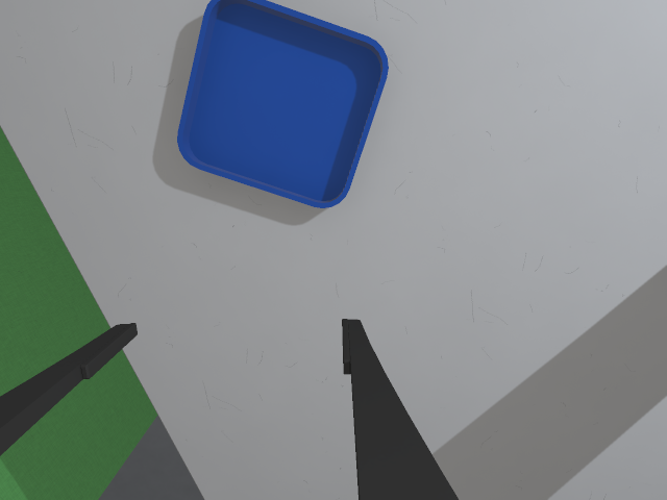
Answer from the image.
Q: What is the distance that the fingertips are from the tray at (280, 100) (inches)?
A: 5.5
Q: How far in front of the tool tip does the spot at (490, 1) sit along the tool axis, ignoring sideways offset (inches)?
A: 4.3
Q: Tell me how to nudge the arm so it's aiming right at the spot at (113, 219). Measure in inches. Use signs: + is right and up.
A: [-4.1, +0.8]
